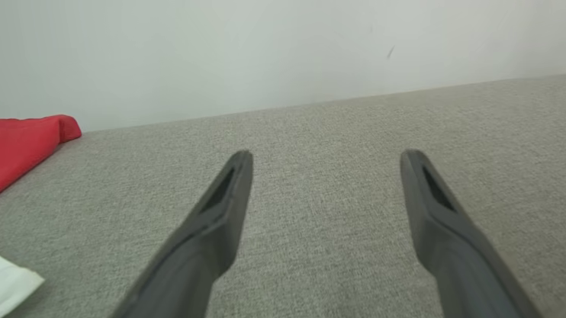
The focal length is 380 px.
(1) Which one is farther, camera-wise: the spot at 483,33 or the spot at 310,173? Answer in a sentence.
Solution: Seen from the camera, of the spot at 483,33 and the spot at 310,173 the further one is the spot at 483,33.
(2) Determine the additional camera distance of the spot at 269,80 over the spot at 4,169. (in centimeters) Answer in a sentence.
Solution: The extra depth of the spot at 269,80 over the spot at 4,169 is 22.9 centimetres.
(3) Is distance camera to the spot at 38,265 smaller than 40 centimetres?
Solution: Yes
(4) If you measured from the camera, would the spot at 335,62 or the spot at 3,253 be closer? Answer in a sentence.
Solution: Depth-wise, of the spot at 335,62 and the spot at 3,253, the nearer is the spot at 3,253.
(5) Give an estimate of the distance between the spot at 483,33 and the spot at 3,253. (in centimeters) Answer in a sentence.
Solution: The straight-line distance between the spot at 483,33 and the spot at 3,253 is 58.4 centimetres.
(6) Straight-line distance, the spot at 38,265 to the spot at 269,80 in centimeters? Answer in a sentence.
Solution: The distance separating the spot at 38,265 and the spot at 269,80 is roughly 35.1 centimetres.
(7) How far apart are the spot at 4,169 and the spot at 310,173 in real space, point to point in centimeters? Answer in a sentence.
Solution: distance from the spot at 4,169 to the spot at 310,173 is roughly 20.3 centimetres
